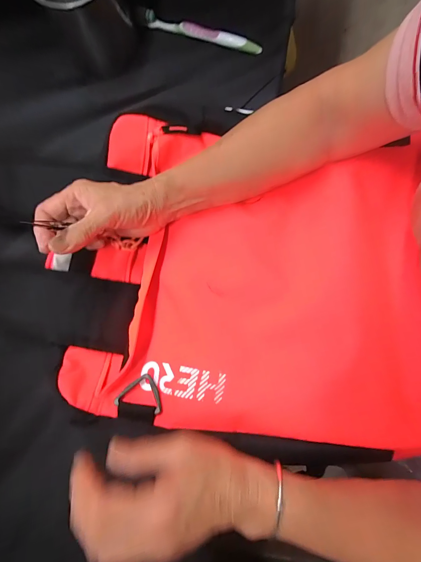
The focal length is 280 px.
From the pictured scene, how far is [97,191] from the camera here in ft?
0.983

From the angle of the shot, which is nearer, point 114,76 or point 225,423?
point 225,423

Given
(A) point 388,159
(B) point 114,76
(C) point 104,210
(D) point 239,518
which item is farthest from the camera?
(B) point 114,76

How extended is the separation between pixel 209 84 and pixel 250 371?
391 mm

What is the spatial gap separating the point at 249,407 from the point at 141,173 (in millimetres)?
302

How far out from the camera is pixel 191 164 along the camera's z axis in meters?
0.319

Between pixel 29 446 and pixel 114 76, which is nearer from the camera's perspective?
pixel 29 446

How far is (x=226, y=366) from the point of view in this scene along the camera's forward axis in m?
0.311

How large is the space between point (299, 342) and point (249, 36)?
1.384 ft

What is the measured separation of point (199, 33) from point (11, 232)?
37.7 centimetres

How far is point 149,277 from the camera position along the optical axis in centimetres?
34.6

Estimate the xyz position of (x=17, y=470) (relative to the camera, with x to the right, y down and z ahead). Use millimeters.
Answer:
(-220, 218, 340)

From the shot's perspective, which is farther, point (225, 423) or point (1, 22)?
point (1, 22)

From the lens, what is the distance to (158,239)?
353mm

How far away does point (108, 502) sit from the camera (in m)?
0.196

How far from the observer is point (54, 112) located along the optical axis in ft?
1.401

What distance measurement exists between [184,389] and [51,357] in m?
0.158

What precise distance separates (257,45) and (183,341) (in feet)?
1.373

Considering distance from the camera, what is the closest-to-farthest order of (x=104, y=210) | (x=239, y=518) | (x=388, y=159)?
(x=239, y=518) < (x=104, y=210) < (x=388, y=159)

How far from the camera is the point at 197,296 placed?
339 mm

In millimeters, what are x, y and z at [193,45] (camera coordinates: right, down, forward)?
(-22, -338, 425)

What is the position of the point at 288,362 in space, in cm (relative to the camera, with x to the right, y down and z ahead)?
(8.8, 9.1, 30.6)

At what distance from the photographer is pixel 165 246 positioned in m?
0.351
